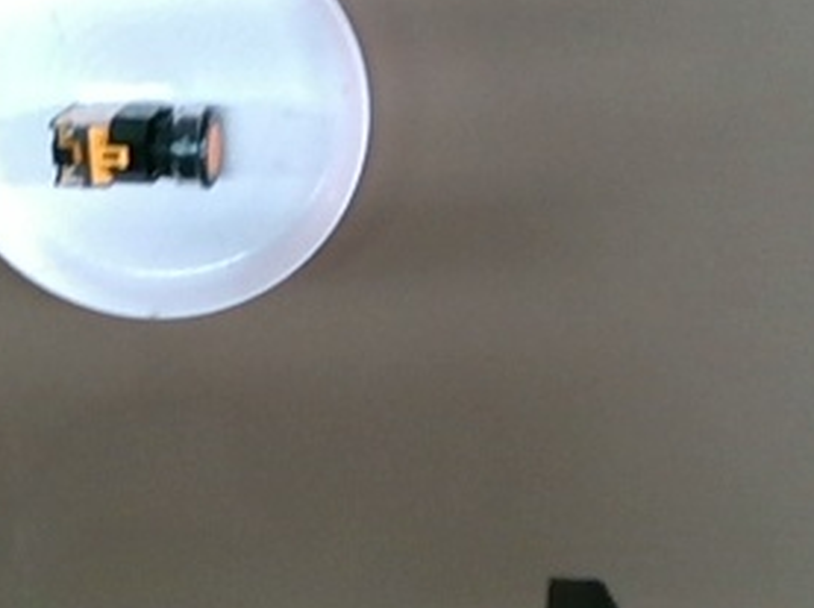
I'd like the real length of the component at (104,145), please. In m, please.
0.071

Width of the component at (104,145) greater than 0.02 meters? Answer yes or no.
Yes.

